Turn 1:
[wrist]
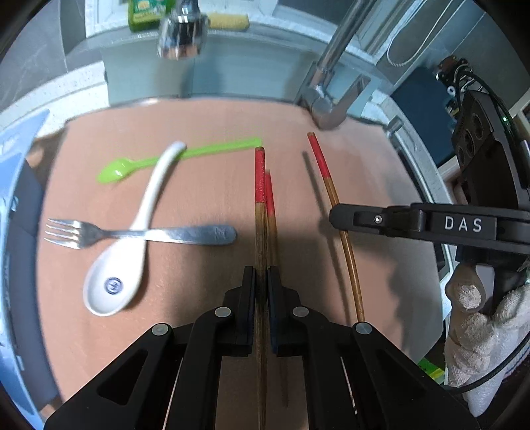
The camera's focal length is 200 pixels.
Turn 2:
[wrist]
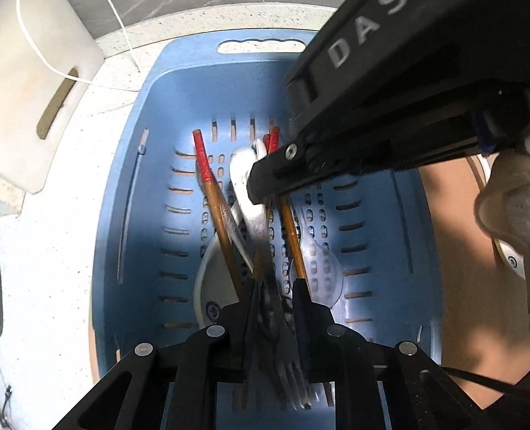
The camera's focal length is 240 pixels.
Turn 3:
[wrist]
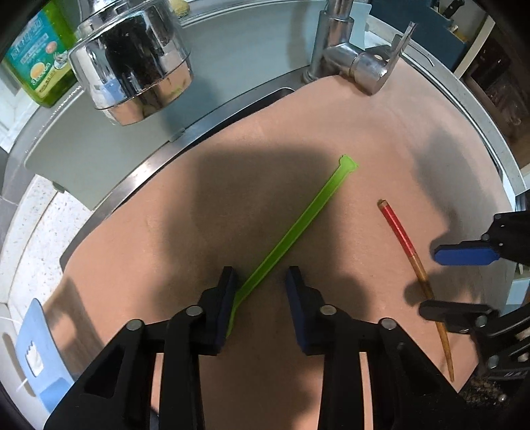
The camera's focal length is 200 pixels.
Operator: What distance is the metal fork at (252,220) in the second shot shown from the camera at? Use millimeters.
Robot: 147 mm.
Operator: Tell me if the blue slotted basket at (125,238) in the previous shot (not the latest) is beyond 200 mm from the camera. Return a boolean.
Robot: False
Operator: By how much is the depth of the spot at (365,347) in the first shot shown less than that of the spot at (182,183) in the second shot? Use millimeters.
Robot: 138 mm.
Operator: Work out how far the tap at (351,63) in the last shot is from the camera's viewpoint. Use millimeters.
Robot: 142 mm.
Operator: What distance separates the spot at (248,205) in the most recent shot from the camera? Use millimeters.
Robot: 134 mm.
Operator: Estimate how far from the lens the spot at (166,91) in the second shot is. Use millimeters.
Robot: 165 mm.
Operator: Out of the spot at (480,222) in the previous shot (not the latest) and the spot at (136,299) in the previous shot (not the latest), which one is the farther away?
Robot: The spot at (480,222) in the previous shot (not the latest).
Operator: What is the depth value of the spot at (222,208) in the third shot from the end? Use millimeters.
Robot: 172 mm.
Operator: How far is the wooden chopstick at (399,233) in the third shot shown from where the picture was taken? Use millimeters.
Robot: 124 mm.
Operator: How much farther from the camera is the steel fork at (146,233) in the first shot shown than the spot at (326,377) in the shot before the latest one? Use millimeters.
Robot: 78 mm.
